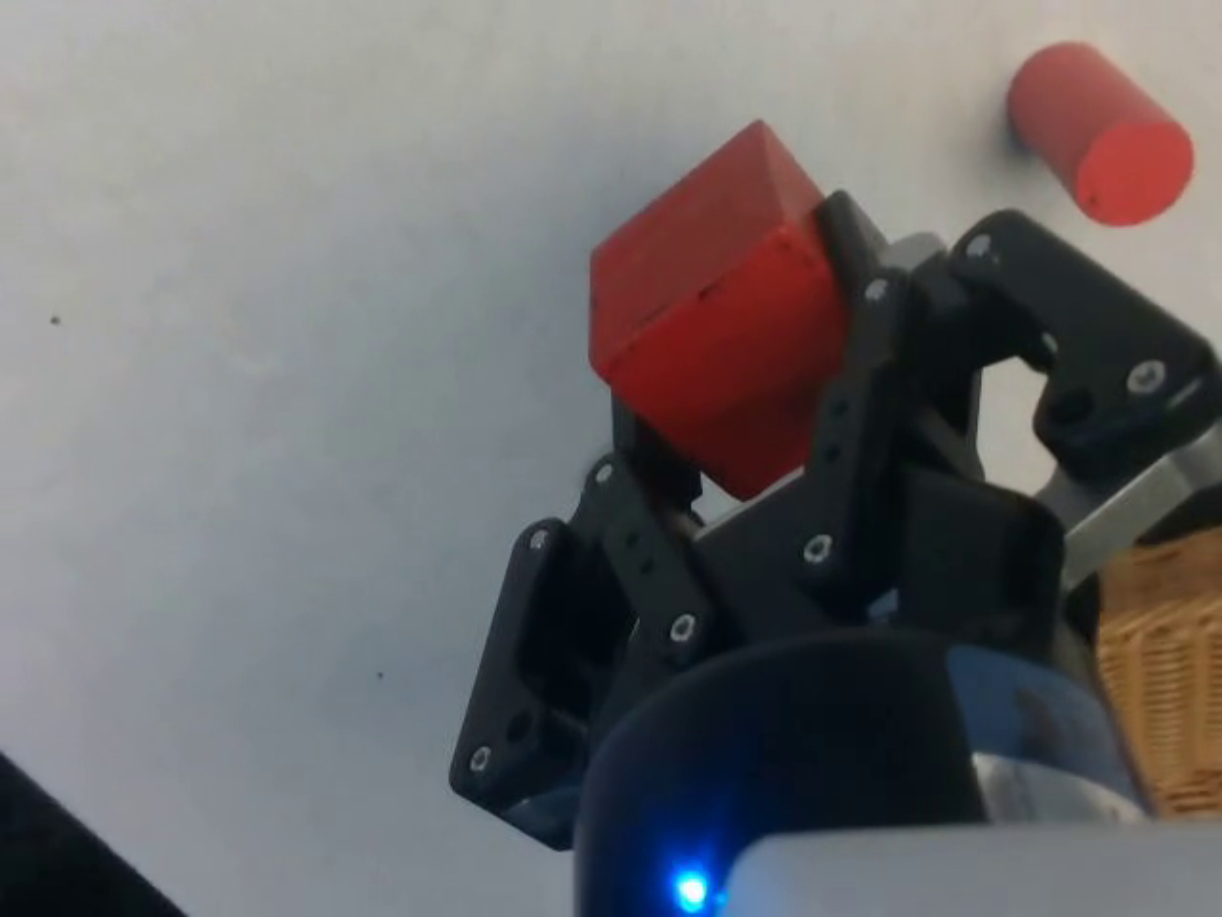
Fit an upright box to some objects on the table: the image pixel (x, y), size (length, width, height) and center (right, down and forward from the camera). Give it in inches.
1. red cylinder: [1121, 157], [1.2, 1.1, 2.4], [4.9, -3.5, 12.1] in

